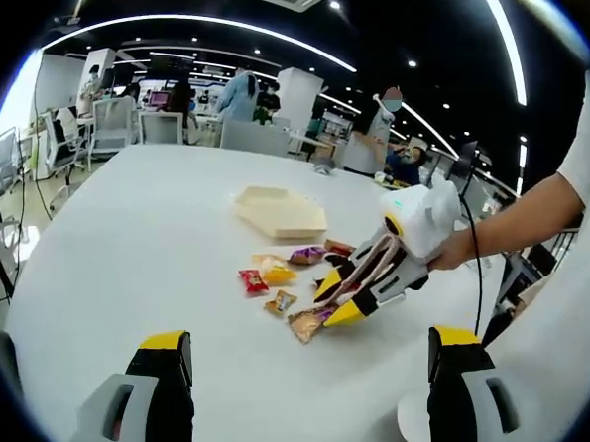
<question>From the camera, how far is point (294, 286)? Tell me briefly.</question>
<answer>The distance between the lens and point (294, 286) is 29.7 centimeters.</answer>
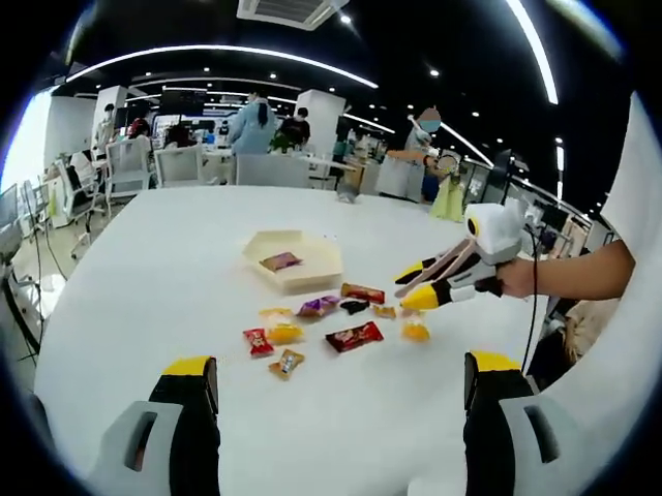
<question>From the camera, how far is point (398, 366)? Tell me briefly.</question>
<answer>The distance between the lens and point (398, 366) is 29.2 centimeters.</answer>
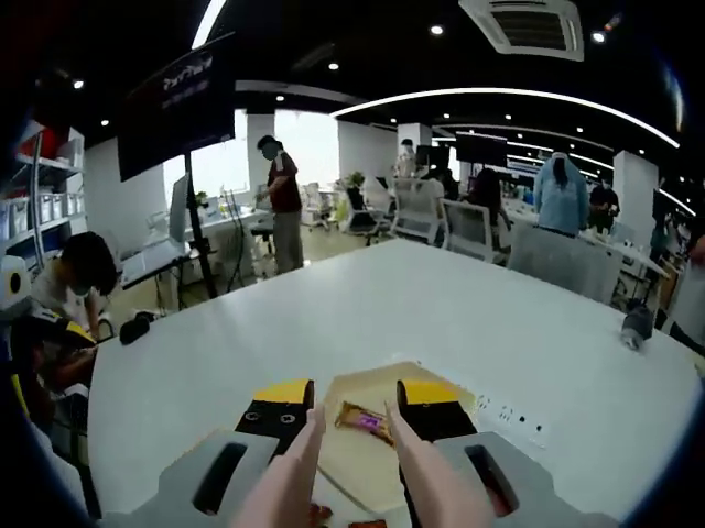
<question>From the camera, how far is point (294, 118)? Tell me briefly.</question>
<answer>The distance between the lens and point (294, 118) is 413.5 centimeters.</answer>
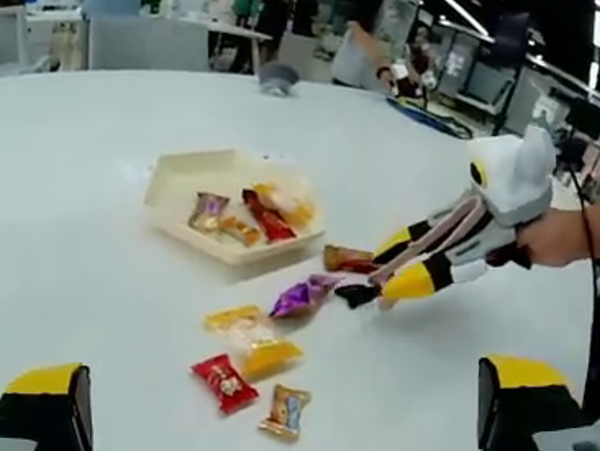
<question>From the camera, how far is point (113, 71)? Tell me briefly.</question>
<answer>The distance between the lens and point (113, 71) is 78.5 centimeters.</answer>
